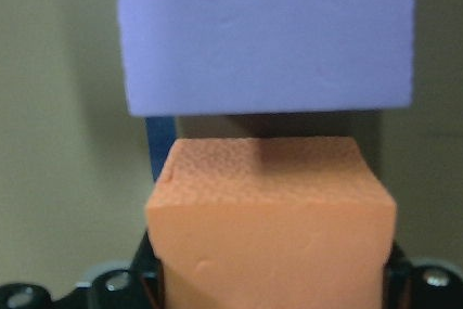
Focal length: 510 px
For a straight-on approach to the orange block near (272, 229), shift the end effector 0.0 cm to the right and 1.7 cm up.
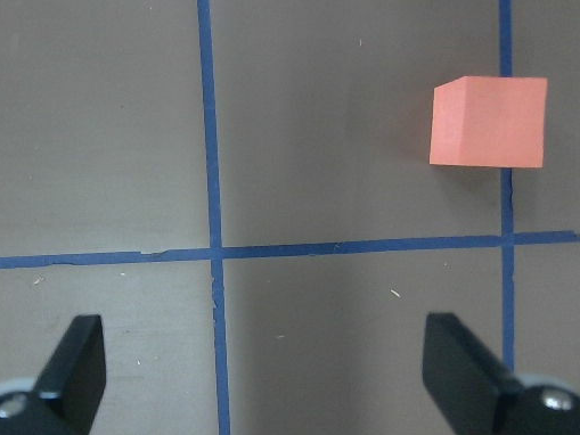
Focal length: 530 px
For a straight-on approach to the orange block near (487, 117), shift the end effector 16.8 cm to the right and 5.0 cm up.
